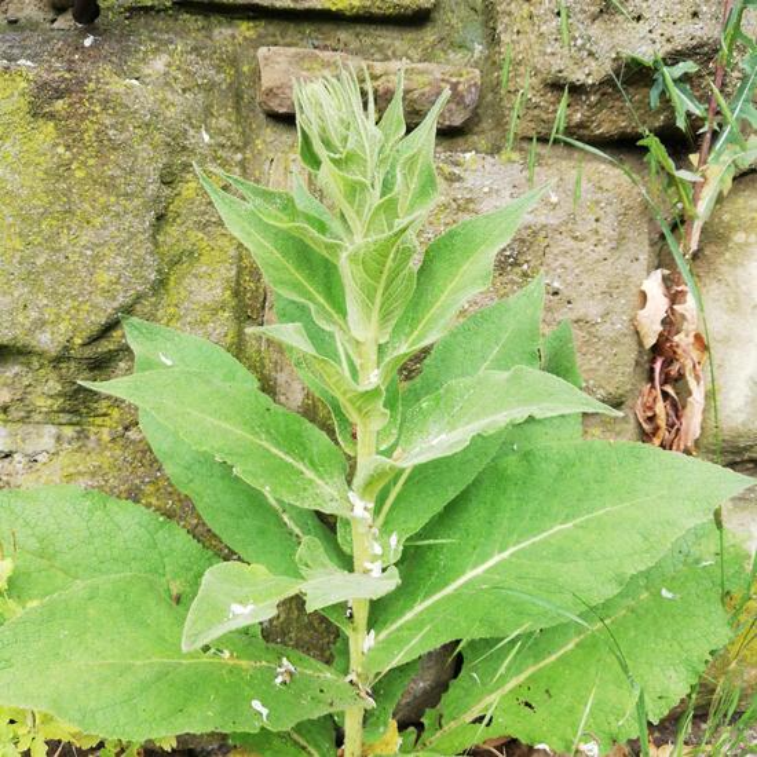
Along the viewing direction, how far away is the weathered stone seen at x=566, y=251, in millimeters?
1203 millimetres
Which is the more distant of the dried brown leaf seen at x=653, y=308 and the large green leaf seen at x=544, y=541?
the dried brown leaf
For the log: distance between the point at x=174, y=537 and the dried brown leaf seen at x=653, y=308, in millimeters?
459 millimetres
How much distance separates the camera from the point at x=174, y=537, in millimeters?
1065 millimetres
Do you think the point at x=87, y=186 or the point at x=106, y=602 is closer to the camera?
the point at x=106, y=602
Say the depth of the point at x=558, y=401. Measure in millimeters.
916 millimetres
